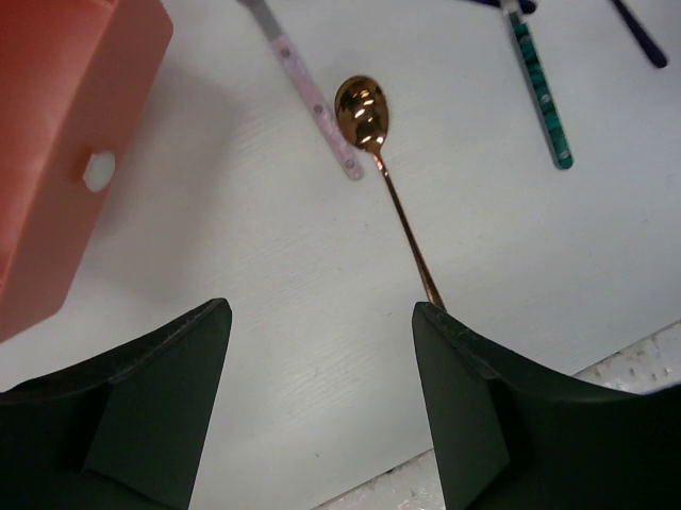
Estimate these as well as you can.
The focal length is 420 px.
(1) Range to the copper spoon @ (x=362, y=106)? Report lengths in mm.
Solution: about 290 mm
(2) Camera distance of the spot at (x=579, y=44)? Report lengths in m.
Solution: about 0.321 m
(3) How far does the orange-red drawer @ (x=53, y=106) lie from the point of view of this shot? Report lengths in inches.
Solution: about 6.9 in
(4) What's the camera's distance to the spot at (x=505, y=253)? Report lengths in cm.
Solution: about 33.5 cm
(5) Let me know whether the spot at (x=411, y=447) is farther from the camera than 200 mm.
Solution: yes
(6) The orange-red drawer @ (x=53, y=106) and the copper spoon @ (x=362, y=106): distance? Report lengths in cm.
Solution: about 18.5 cm
